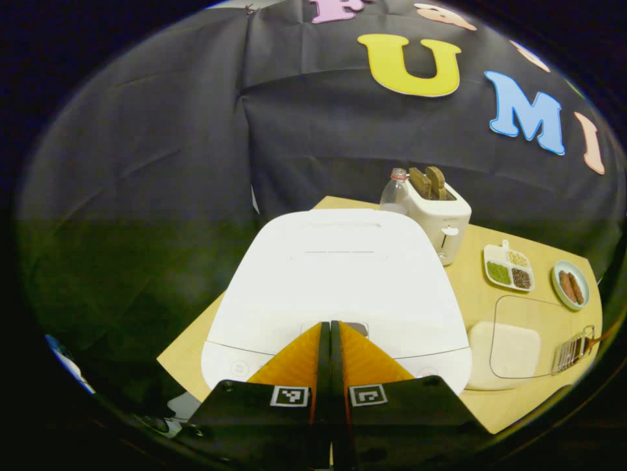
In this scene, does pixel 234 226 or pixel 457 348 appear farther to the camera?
pixel 234 226

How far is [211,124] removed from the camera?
650mm

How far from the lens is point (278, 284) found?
21.2 centimetres

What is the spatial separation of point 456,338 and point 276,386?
15.5 centimetres

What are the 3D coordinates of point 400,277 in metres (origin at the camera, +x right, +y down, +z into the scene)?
(0.092, 0.051, 0.204)

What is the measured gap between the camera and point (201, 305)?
0.847 m

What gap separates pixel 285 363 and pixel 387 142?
0.739 m

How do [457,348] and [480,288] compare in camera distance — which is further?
[480,288]

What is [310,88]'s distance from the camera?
1.947 feet

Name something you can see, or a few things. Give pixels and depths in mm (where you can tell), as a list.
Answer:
- toaster (442, 218): 365 mm
- grey button (357, 327)
- rice dish (513, 340)
- bottle (395, 192): 425 mm
- white rice cooker (335, 275): 220 mm

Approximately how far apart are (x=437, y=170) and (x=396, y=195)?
0.464 ft

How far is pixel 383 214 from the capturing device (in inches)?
11.19

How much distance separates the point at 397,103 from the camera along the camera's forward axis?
1.709 ft

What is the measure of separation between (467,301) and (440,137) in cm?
57.8

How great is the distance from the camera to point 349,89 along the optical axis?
1.804 feet

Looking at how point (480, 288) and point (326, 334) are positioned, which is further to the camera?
point (480, 288)

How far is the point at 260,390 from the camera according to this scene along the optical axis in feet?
0.206

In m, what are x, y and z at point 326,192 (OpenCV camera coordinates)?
(0.053, -0.198, 0.833)
